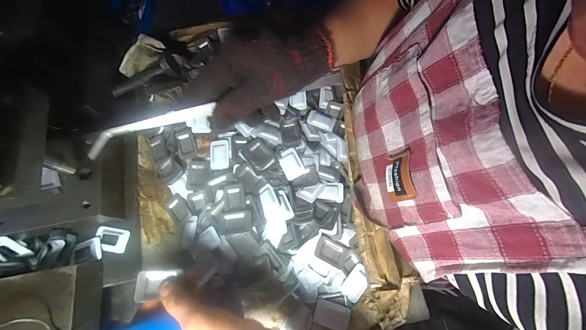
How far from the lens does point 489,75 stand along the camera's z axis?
0.603 feet

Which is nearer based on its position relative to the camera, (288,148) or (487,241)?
(487,241)

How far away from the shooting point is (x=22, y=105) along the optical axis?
221 millimetres

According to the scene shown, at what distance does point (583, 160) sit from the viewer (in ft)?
0.48

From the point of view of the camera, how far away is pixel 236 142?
36.7 cm

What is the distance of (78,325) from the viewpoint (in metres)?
0.26

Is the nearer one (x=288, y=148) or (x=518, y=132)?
(x=518, y=132)

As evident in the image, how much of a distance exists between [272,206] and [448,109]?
0.676 ft

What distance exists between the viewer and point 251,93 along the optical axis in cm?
26.1

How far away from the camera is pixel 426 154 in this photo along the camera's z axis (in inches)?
8.57

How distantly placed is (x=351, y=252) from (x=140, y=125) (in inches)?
10.87

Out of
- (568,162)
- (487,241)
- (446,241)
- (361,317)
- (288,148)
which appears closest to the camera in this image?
(568,162)

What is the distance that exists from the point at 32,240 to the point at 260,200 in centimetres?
26.8

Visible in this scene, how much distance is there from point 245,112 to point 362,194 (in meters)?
0.17

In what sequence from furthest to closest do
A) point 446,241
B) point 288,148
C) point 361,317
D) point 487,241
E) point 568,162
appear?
1. point 288,148
2. point 361,317
3. point 446,241
4. point 487,241
5. point 568,162

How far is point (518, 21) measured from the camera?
17.2 centimetres

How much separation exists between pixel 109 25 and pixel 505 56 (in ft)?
4.69

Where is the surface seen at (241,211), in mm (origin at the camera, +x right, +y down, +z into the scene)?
(-62, 57, 320)

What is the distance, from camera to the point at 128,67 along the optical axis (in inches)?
14.89

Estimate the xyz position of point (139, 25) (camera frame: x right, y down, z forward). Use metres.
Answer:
(-0.765, -0.698, 1.310)

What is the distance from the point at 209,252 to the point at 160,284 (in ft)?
0.22

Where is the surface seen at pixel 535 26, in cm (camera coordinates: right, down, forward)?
(15.2, -8.7, 16.5)

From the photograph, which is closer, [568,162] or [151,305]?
[568,162]
